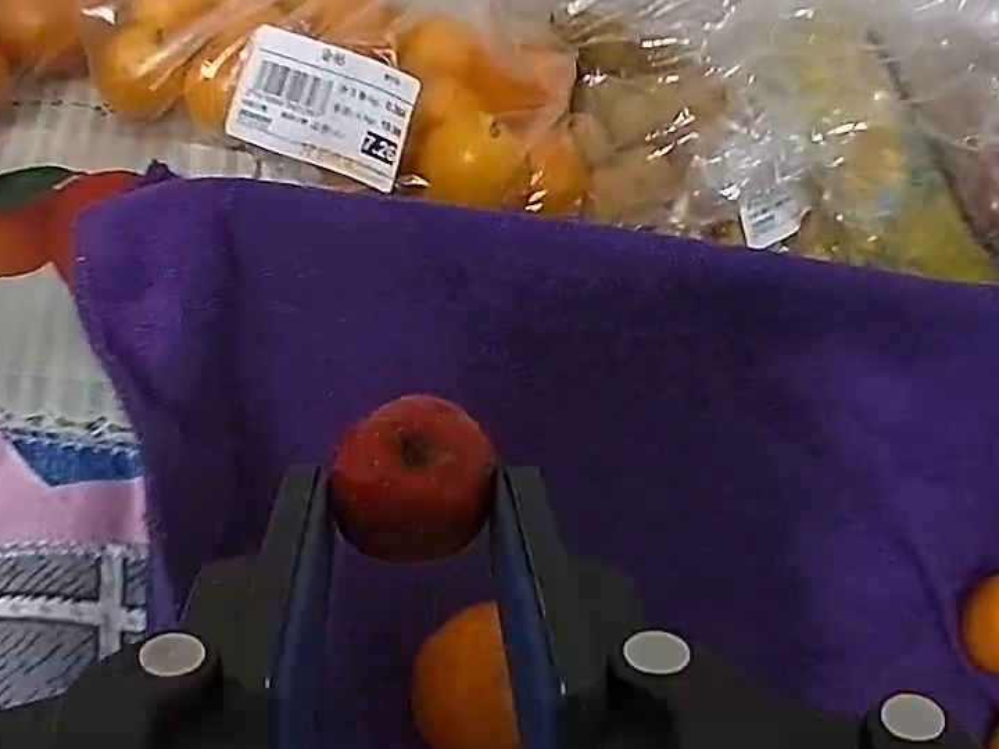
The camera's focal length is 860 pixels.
Any idea how wide the small red fruit at (415, 475) is? Reply in plain English. -> 23 millimeters
how far the orange fruit at (468, 692) from the small red fruit at (415, 475)
Reply in plain English. -> I get 72 millimeters.
The orange fruit at (468, 692) and the small red fruit at (415, 475): which one is nearer to the camera? Reply in plain English. -> Looks like the small red fruit.
